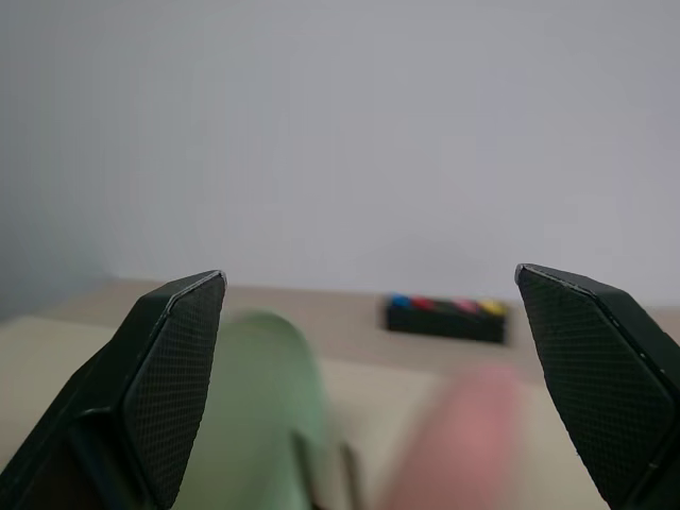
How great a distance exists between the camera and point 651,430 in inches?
2.36

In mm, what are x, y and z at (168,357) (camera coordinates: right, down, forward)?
(-27, 17, 69)

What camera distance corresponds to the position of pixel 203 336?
86 millimetres

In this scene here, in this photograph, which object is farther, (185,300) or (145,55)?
(145,55)

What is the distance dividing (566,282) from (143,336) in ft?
0.253

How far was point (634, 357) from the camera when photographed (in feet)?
0.206

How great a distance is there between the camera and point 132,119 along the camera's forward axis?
2.670ft

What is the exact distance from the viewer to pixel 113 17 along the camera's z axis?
76.9cm

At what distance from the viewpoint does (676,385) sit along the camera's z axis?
57 millimetres

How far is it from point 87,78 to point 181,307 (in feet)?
3.105

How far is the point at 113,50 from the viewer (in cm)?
78.6

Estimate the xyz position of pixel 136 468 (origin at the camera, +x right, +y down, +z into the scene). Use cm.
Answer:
(-2.9, 3.1, 6.1)

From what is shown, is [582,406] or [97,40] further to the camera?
[97,40]

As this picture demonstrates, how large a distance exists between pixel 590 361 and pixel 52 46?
105.8cm

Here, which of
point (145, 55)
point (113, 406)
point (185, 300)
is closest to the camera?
point (113, 406)

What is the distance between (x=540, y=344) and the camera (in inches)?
3.67

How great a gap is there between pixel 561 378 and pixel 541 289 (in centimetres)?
1.9

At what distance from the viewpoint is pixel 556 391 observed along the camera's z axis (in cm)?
8.6

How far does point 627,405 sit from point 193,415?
0.244ft

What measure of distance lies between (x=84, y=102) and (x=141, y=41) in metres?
0.185

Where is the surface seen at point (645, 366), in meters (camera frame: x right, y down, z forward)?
(0.046, 0.016, 0.061)

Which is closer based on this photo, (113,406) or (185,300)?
(113,406)

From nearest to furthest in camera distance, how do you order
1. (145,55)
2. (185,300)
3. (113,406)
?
(113,406)
(185,300)
(145,55)
